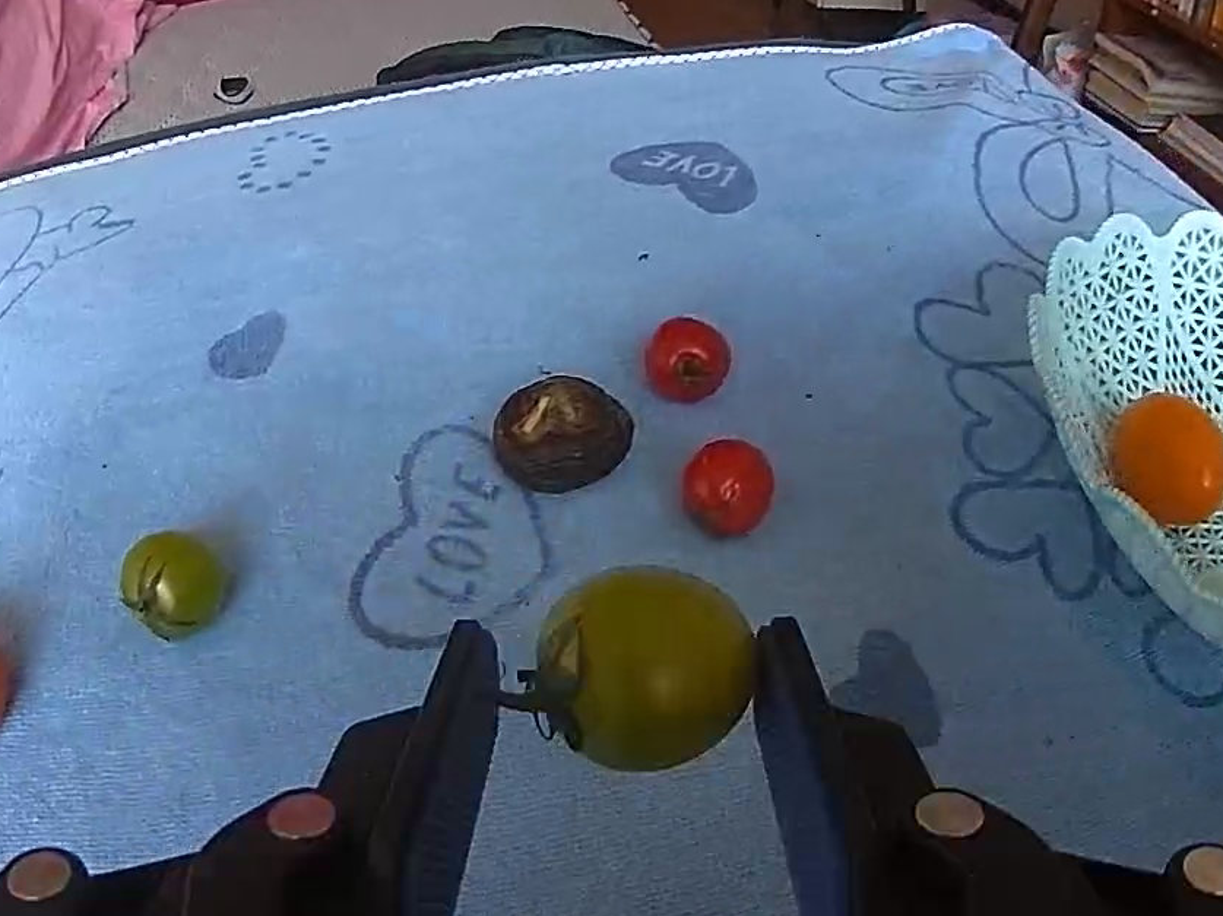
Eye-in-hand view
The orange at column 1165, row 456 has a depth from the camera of 23.5 centimeters.
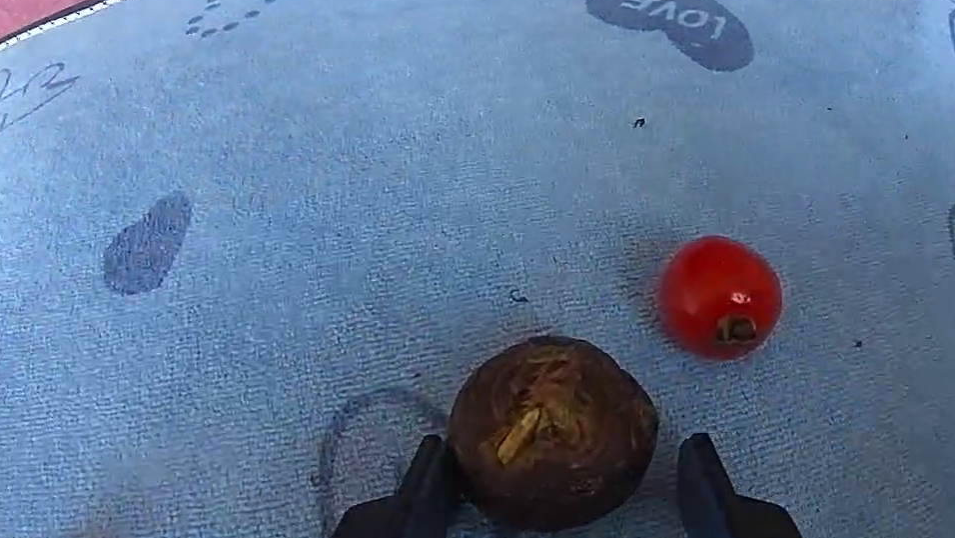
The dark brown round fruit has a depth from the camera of 10.7 centimeters.
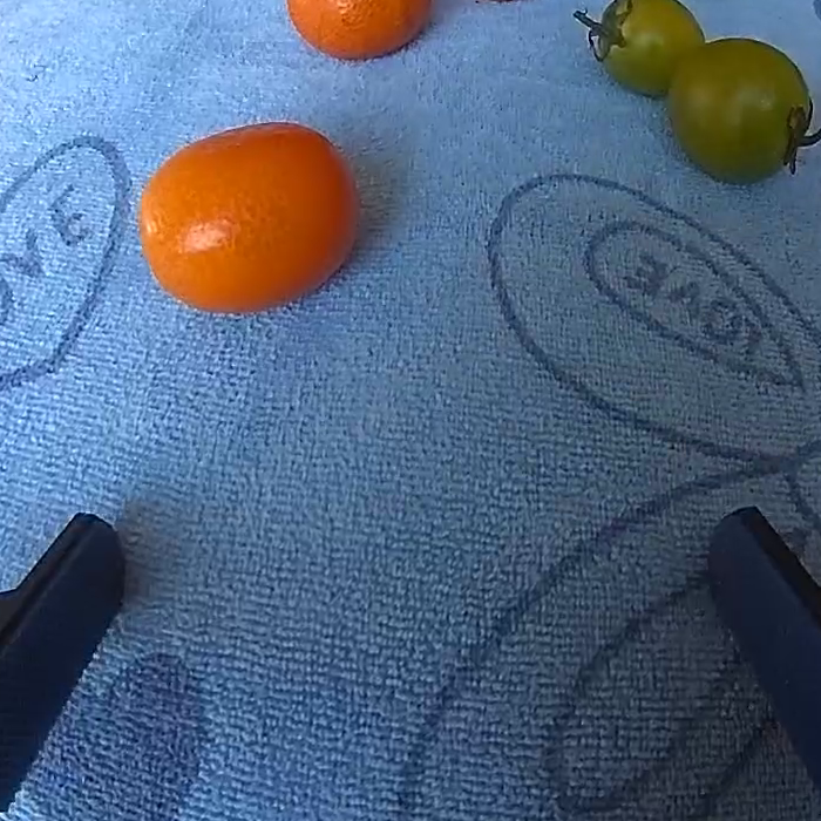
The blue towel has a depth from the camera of 9.1 centimeters.
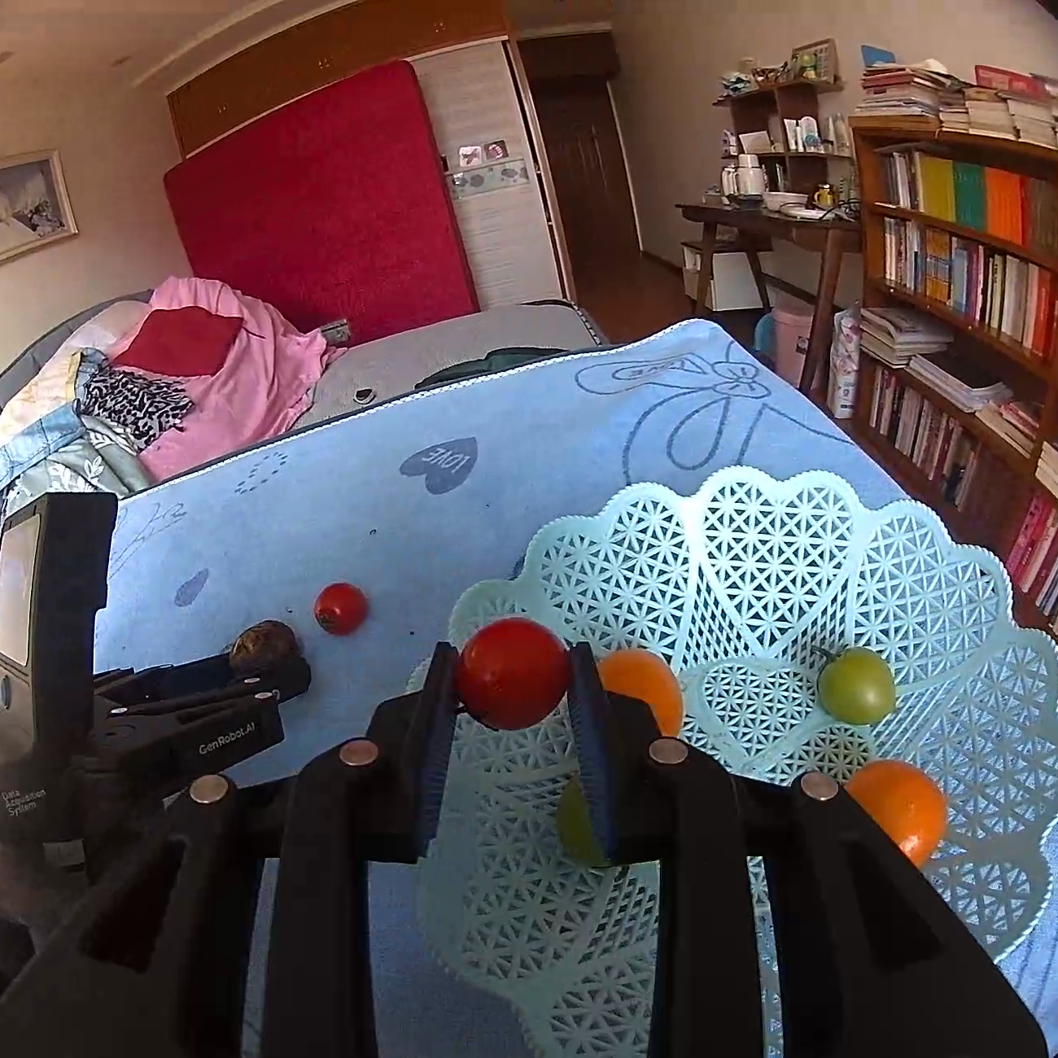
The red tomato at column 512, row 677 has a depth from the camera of 10.8 centimeters.
